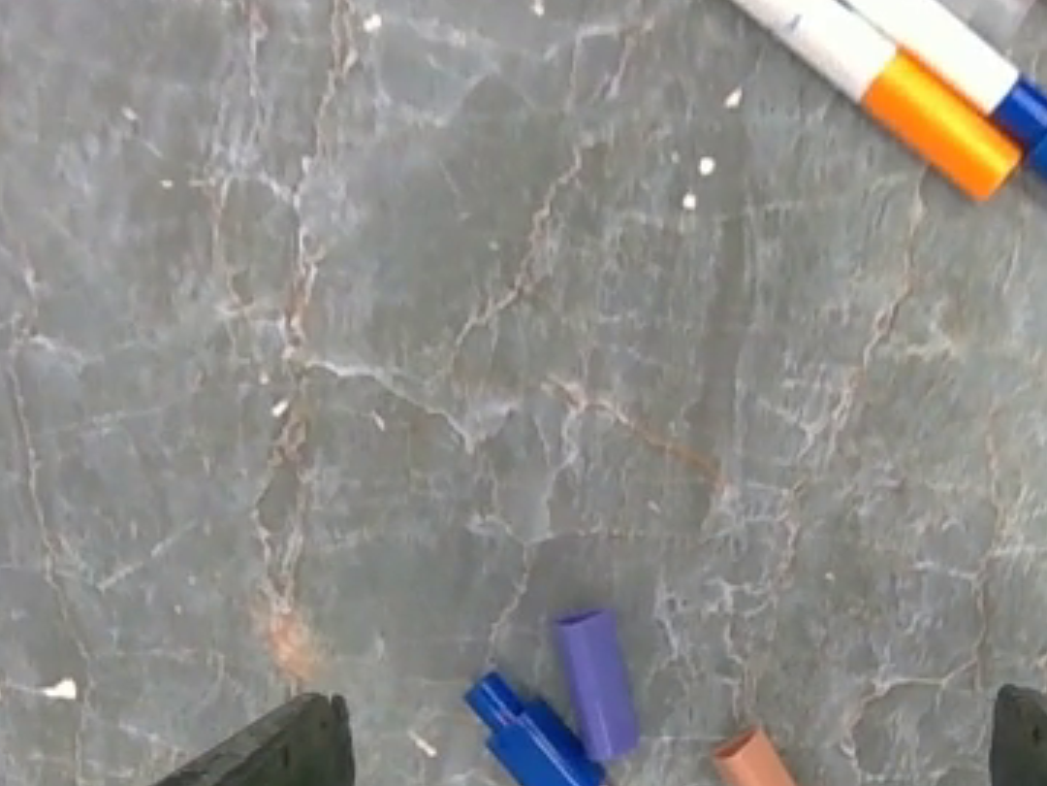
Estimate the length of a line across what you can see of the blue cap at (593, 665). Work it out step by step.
True span ~ 3.1 cm
Edge pixels: (580, 611), (616, 755)
Apparent span = sqrt((616 - 580)**2 + (755 - 611)**2) = 148 px
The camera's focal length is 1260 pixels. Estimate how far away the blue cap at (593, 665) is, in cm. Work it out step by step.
Distance from the camera = focal length * true span / apparent span = 1260 * 3.1 / 148 = 26.4 cm
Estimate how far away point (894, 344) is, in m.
0.248
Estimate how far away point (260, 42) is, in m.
0.251
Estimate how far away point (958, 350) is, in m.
0.247
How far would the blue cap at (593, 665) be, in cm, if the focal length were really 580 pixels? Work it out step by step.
Distance from the camera = focal length * true span / apparent span = 580 * 3.1 / 148 = 12.1 cm
